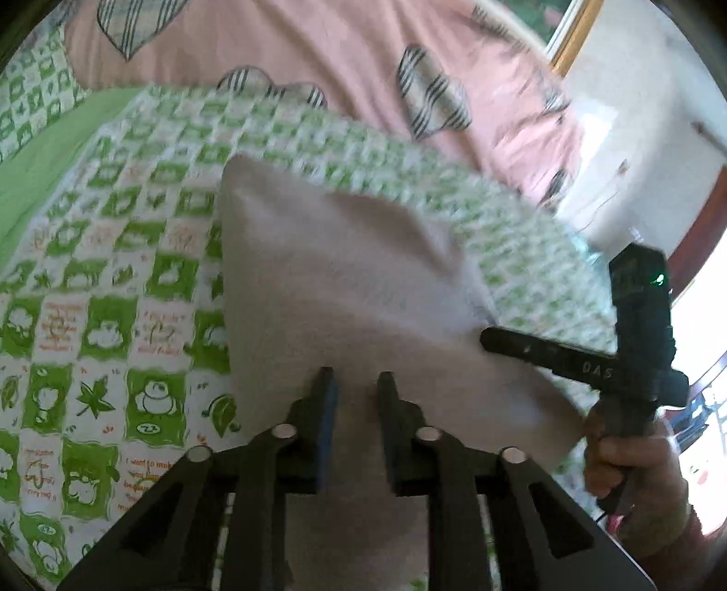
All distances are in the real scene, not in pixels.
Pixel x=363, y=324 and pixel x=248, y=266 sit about 3 in from each other.
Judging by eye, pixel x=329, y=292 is 6 in from the camera.
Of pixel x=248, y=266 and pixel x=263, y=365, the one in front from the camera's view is pixel x=263, y=365.
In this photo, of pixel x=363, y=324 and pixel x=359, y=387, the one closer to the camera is pixel x=359, y=387.
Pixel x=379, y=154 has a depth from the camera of 18 in.
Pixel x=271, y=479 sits 2 in from the camera.
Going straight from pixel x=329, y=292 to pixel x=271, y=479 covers 5 in.
